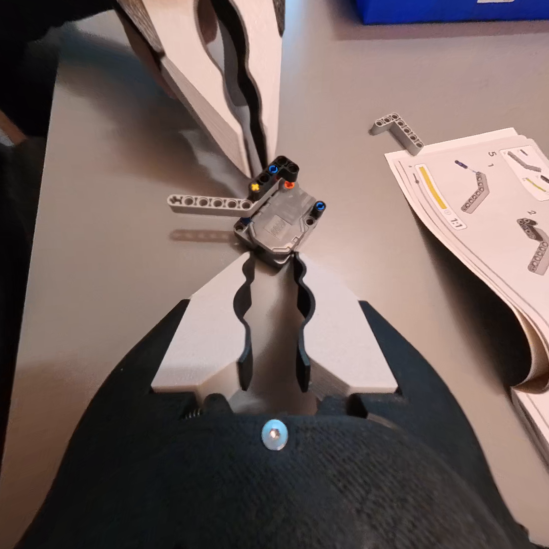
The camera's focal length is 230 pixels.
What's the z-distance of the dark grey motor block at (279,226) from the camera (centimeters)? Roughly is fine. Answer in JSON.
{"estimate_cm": 14}
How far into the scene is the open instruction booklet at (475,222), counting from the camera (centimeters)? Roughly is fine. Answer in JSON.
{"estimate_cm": 16}
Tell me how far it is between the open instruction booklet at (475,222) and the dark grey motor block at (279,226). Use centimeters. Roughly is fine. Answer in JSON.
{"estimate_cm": 14}
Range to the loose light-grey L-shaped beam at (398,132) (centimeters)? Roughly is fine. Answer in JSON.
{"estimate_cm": 19}
